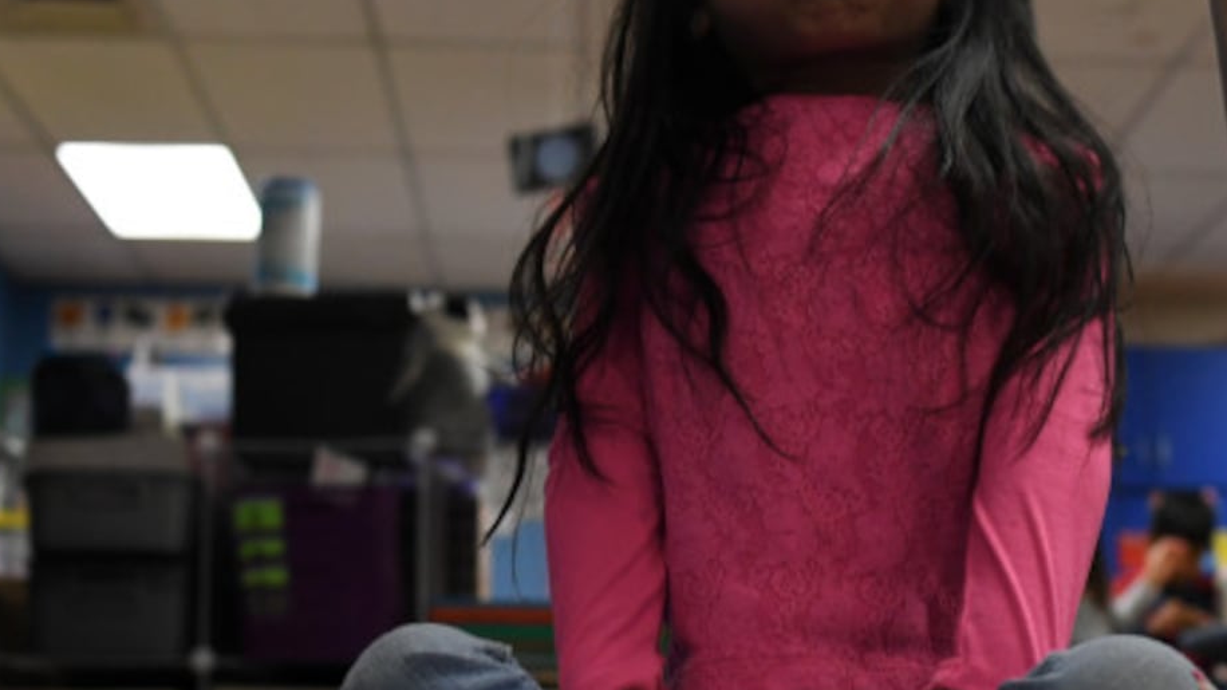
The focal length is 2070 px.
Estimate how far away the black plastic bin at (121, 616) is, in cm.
380.7
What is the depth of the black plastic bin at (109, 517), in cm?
378.9
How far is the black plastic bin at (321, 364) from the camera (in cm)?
388.3
